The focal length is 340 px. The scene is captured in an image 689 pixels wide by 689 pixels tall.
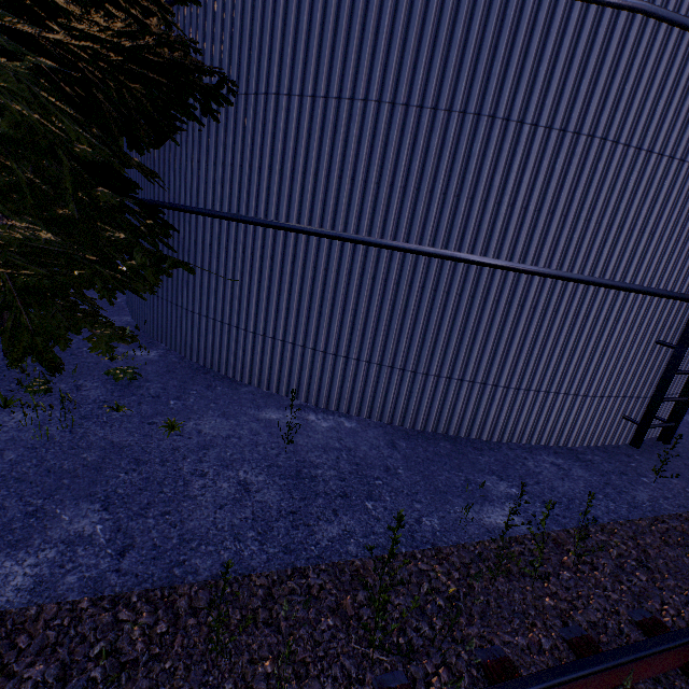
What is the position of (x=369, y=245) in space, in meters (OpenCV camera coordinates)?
(0.37, -1.43, 5.01)

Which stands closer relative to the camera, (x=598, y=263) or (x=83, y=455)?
(x=83, y=455)

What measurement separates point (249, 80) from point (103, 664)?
6502mm

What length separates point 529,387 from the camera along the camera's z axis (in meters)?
5.50

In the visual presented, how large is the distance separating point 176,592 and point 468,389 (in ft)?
14.7

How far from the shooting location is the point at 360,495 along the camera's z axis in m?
3.98

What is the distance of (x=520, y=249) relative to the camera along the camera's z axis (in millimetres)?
4836

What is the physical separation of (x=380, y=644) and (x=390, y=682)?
0.77ft

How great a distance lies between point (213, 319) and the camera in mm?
6289

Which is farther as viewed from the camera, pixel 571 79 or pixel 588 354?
pixel 588 354

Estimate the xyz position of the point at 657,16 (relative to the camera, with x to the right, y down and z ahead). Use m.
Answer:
(3.69, -3.87, 4.07)

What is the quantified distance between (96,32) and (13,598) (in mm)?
4614

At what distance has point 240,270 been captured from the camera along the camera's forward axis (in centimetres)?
578

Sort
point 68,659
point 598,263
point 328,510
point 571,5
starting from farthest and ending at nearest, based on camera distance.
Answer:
point 598,263, point 571,5, point 328,510, point 68,659

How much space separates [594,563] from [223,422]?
462cm

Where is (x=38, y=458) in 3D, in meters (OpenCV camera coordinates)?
(-3.29, 1.22, 3.70)

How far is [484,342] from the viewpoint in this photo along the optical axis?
5.24 metres

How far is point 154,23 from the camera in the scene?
311cm

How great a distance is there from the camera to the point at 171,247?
6156 millimetres

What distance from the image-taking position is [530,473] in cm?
503

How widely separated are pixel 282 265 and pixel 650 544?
231 inches

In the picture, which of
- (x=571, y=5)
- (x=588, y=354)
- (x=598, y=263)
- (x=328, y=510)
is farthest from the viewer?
(x=588, y=354)
